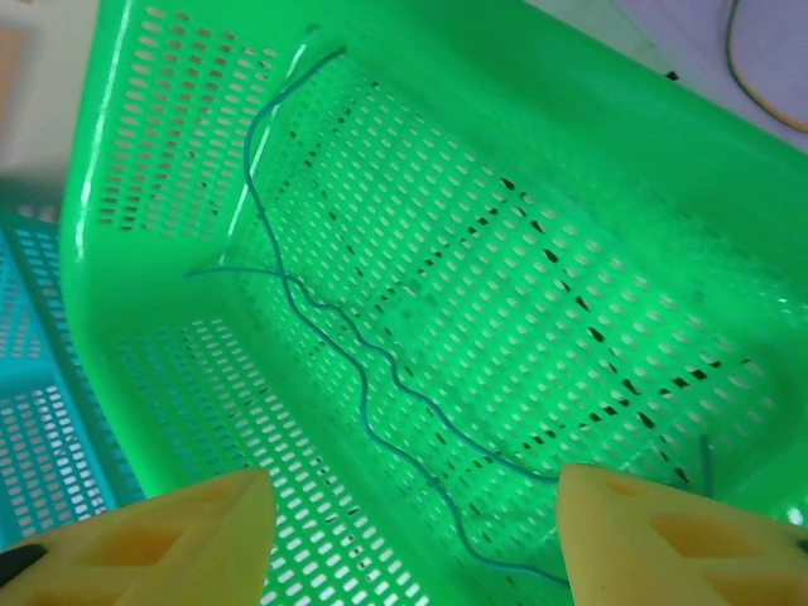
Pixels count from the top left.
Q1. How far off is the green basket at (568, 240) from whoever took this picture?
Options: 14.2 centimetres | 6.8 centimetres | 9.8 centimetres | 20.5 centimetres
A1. 20.5 centimetres

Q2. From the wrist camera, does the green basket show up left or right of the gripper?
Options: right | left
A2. right

